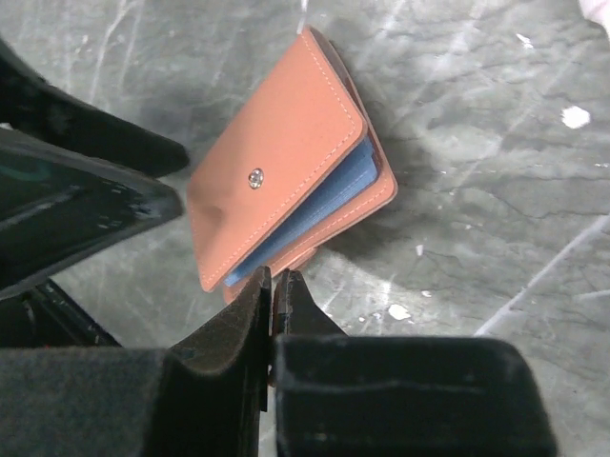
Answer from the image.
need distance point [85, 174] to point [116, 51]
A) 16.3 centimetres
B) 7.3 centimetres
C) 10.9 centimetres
A

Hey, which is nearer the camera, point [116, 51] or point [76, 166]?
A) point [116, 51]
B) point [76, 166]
B

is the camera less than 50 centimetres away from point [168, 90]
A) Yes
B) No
A

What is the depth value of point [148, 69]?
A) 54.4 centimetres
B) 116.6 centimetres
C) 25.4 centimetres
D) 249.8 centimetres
C

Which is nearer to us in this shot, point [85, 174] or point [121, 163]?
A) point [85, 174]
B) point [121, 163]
A

